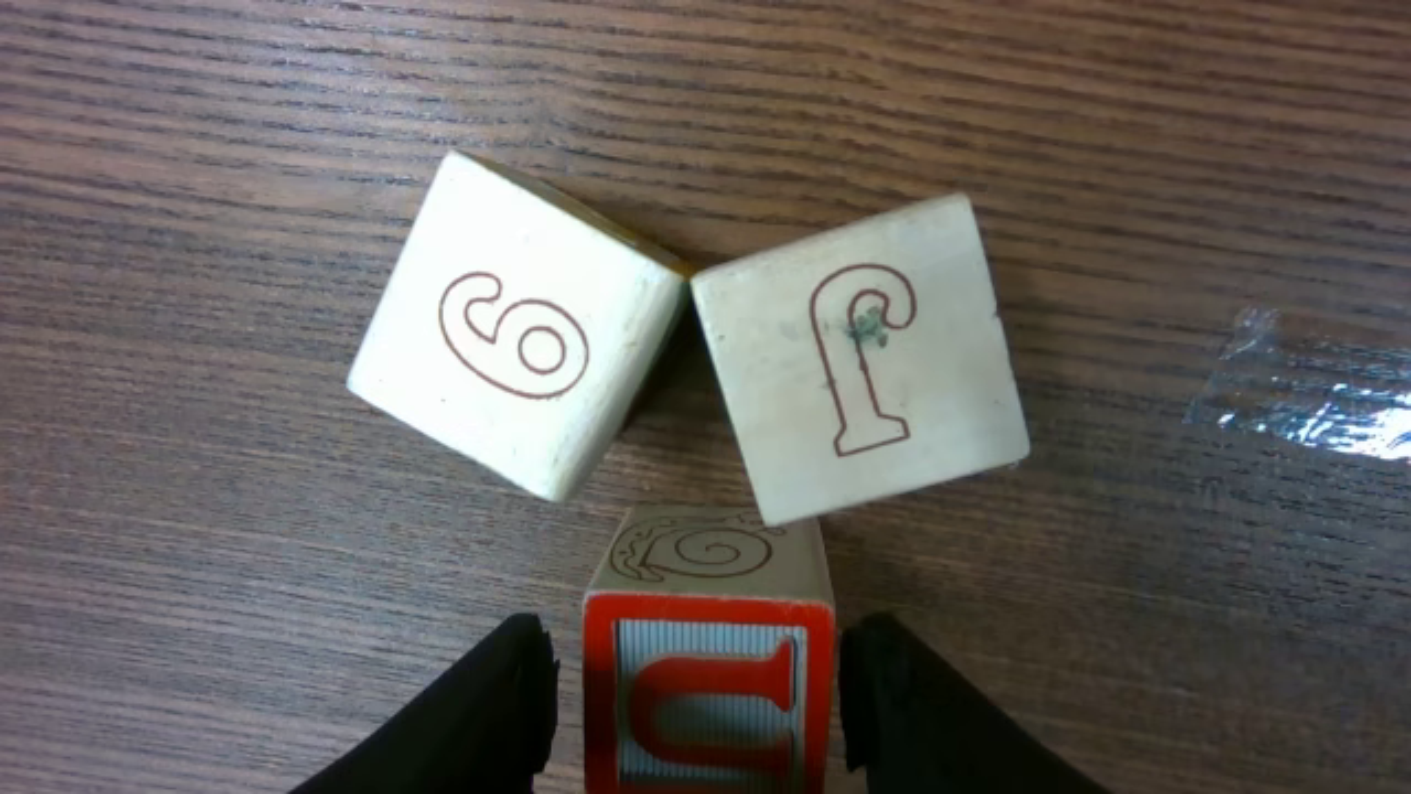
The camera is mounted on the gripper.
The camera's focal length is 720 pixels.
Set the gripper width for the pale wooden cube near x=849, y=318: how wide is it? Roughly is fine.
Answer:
about 30 millimetres
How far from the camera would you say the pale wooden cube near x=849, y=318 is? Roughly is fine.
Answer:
about 75 millimetres
